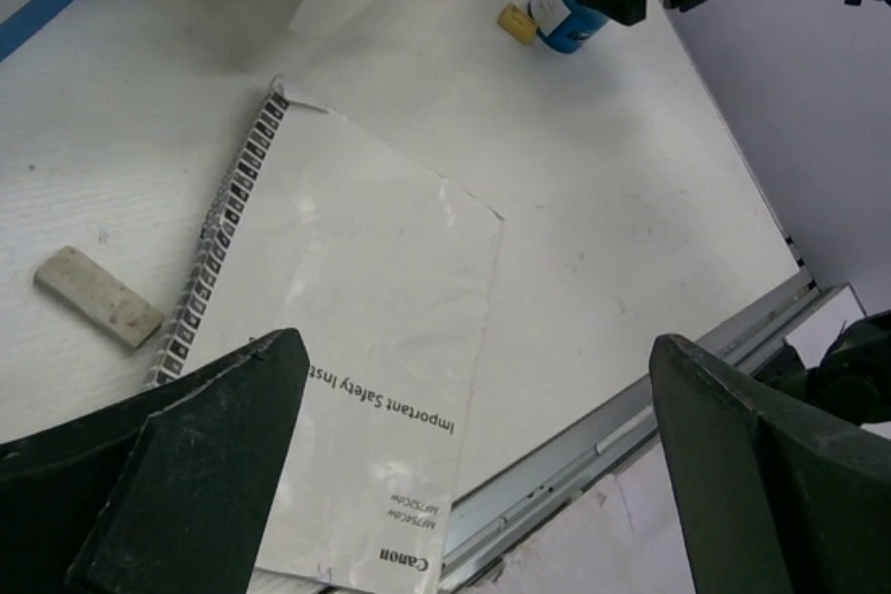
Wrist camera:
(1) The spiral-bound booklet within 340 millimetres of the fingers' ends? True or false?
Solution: true
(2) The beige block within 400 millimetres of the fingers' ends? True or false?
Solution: true
